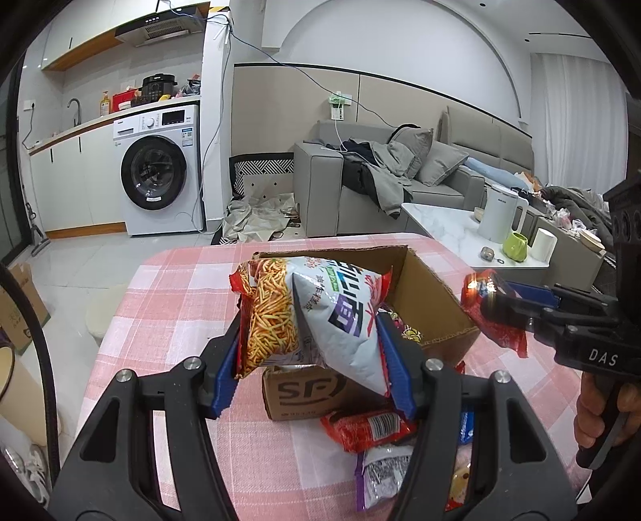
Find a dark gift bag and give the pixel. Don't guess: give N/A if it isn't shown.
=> N/A
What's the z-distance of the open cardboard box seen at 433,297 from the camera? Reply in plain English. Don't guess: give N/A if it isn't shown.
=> Estimated at 0.30 m.
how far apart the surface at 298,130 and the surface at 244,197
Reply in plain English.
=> It comes to 0.81 m.
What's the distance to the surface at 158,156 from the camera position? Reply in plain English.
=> It's roughly 1.52 m from the lens.
